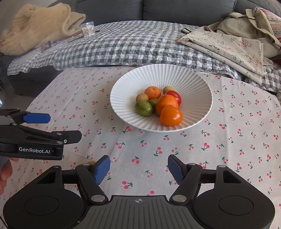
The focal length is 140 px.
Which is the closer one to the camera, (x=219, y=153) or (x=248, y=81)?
(x=219, y=153)

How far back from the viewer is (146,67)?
35.1 cm

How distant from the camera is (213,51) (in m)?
0.362

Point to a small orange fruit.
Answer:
(91, 162)

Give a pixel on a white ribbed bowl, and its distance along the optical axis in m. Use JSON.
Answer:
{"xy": [131, 82], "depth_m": 0.330}

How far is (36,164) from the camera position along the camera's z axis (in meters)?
0.235

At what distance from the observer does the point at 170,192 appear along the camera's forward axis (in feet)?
0.601

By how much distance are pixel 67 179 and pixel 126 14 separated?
999 mm

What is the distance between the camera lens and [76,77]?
0.450 m

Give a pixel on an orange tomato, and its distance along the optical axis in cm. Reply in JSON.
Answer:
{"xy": [171, 116], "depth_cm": 21.8}

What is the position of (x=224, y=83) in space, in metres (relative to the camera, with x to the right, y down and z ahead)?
(0.226, -0.088, 0.320)

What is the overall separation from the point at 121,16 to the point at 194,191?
1024mm

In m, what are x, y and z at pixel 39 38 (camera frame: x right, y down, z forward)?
(-0.842, -0.668, 0.809)

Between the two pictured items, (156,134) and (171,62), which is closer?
(156,134)

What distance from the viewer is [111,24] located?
2.489 feet

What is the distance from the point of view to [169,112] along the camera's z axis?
219 mm

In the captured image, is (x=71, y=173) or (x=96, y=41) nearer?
(x=71, y=173)

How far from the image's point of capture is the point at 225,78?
324 millimetres

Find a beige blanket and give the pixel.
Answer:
[36,25]

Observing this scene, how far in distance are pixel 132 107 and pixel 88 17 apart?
986mm

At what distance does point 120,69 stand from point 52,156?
1.204 feet

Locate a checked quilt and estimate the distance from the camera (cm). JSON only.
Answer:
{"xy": [129, 43], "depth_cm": 44.0}

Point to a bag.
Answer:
[250, 26]
